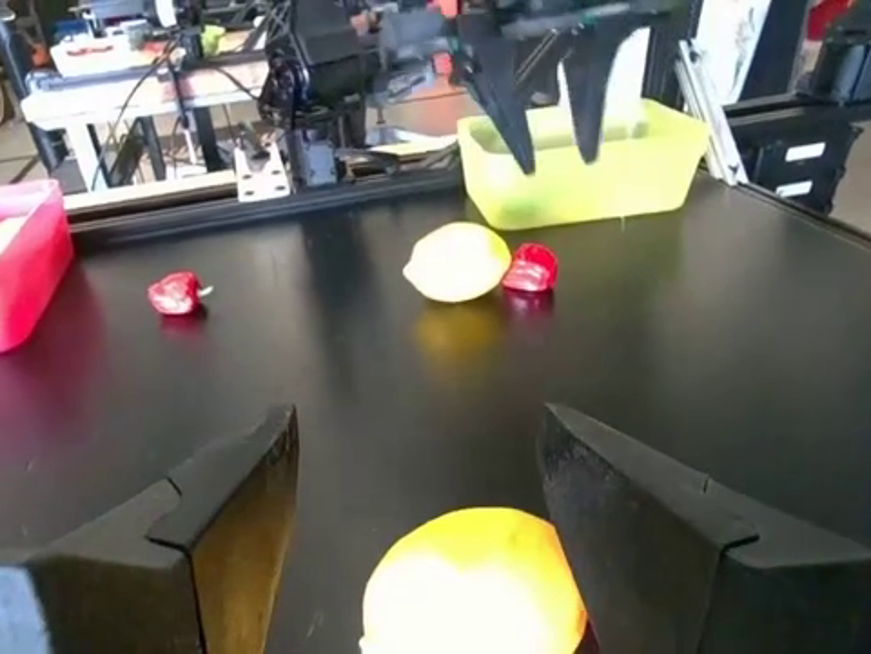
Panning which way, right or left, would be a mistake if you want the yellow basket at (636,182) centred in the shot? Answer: Left
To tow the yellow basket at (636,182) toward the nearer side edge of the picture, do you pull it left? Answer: No
